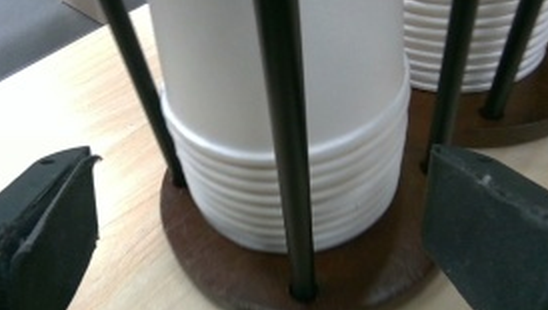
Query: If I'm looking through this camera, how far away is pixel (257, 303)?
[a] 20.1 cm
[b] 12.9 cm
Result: b
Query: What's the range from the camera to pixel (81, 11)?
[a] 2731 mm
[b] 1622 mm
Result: b
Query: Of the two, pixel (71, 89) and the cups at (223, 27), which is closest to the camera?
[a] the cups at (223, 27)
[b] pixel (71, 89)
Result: a
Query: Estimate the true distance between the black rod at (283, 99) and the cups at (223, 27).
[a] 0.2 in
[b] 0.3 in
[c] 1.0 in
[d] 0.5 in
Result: c
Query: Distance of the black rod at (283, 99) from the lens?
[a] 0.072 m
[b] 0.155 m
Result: a
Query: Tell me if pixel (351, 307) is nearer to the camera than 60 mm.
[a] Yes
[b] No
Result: b
